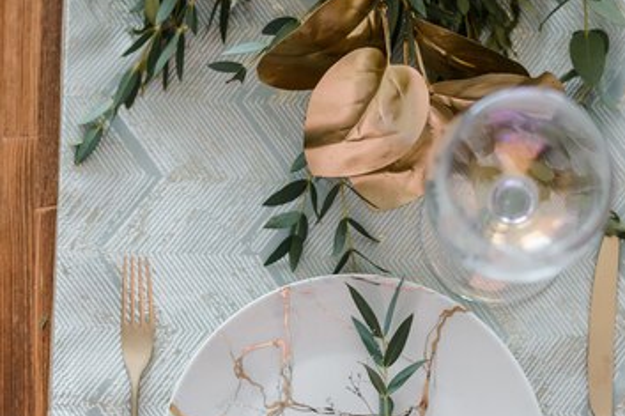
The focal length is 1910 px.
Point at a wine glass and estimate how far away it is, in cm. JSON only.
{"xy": [514, 193], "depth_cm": 95.8}
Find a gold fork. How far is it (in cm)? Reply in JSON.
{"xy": [135, 369], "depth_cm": 103.5}
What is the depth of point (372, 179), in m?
0.969
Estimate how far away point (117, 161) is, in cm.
105.7
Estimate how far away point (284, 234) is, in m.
1.050
